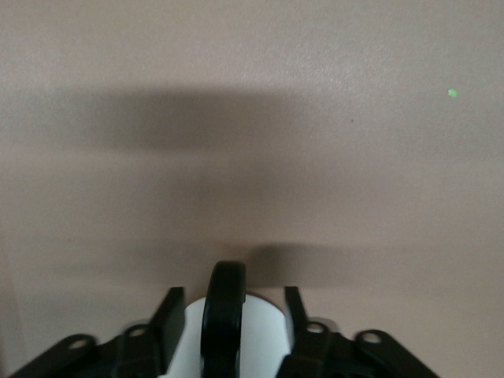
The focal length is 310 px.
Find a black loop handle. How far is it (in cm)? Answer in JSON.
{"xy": [224, 311], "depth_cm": 13.2}
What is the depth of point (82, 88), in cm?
15.9
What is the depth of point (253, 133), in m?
0.163
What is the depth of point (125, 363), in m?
0.090
